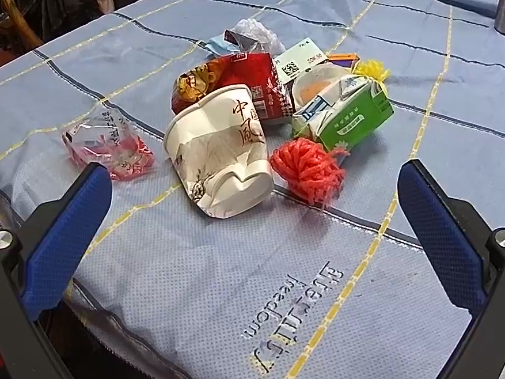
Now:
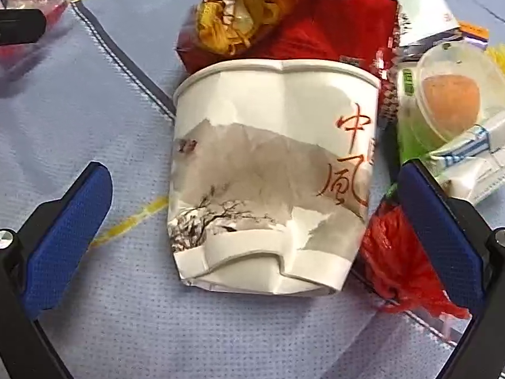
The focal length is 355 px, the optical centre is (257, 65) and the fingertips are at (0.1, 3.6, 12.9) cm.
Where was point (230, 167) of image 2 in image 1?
[201, 157]
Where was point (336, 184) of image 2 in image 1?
[245, 135]
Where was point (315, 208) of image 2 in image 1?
[244, 152]
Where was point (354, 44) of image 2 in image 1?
[253, 80]
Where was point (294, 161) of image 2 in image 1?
[225, 139]
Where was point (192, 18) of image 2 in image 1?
[175, 88]
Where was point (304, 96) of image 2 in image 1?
[213, 109]
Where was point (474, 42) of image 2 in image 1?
[340, 63]
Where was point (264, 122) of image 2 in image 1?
[204, 131]
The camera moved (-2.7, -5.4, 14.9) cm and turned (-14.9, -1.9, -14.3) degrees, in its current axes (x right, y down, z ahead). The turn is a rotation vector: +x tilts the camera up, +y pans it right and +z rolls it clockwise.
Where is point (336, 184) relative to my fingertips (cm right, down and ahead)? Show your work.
Same point in image 1: (245, 135)
Lens distortion: small
With the camera's turn undone = (245, 135) rotated by (14.9, 1.9, 14.3) degrees = (252, 39)
Parallax in y = 39 - 184 = -145 px
Pixels from centre = 39 - 65 = -26 px
Depth = (focal length * move down - pixels from centre * move ahead) / parallax = (355 * (-5.4) - (-26) * 14.9) / (-145) = (-1917 - (-387.4)) / (-145) = -1529.6 / (-145) = 10.5 cm
Right of the camera ≈ 2.5 cm
Down from the camera ≈ 3.7 cm
Offset = (right, down, depth) - fingertips = (2.5, 3.7, 10.5) - (0.1, 3.6, 12.9) = (2.4, 0.1, -2.4) cm
If I closed now, would that point be between the fingertips? maybe
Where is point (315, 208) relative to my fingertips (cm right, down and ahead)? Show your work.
Same point in image 1: (244, 152)
Lens distortion: large, but it has little effect on this depth
With the camera's turn undone = (244, 152) rotated by (14.9, 1.9, 14.3) degrees = (247, 55)
Parallax in y = 55 - 208 = -153 px
Pixels from centre = 55 - 65 = -10 px
Depth = (focal length * move down - pixels from centre * move ahead) / parallax = (355 * (-5.4) - (-10) * 14.9) / (-153) = (-1917 - (-149)) / (-153) = -1768 / (-153) = 11.6 cm
Right of the camera ≈ 2.0 cm
Down from the camera ≈ 5.0 cm
Offset = (right, down, depth) - fingertips = (2.0, 5.0, 11.6) - (0.1, 3.6, 12.9) = (1.9, 1.4, -1.3) cm
If I closed now, would that point be between the fingertips? yes
